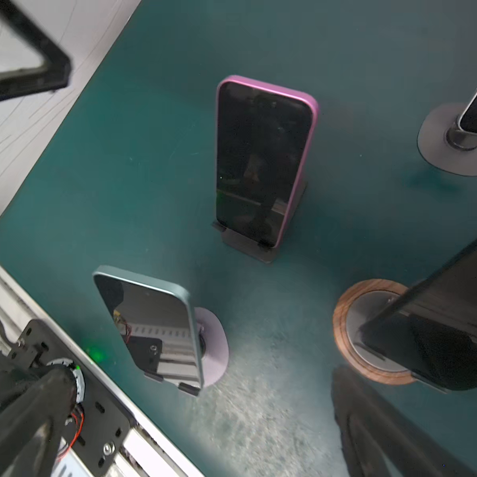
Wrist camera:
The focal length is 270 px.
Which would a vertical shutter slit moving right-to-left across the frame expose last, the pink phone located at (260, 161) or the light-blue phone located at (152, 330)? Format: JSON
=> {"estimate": "the light-blue phone"}
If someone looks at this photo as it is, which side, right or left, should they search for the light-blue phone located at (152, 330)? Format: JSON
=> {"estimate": "left"}
